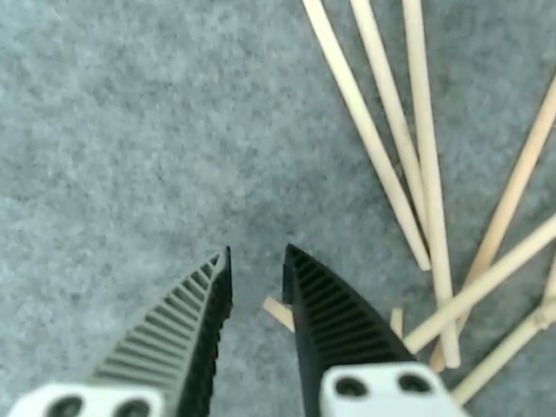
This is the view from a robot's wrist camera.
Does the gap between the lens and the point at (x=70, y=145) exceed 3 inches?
Yes.

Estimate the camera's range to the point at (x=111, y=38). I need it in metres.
0.129

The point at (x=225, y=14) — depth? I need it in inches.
5.2

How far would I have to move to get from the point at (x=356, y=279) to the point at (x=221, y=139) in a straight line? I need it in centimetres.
7.0

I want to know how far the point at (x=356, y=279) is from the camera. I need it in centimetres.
14.5

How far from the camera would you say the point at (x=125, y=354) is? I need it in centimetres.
8.5

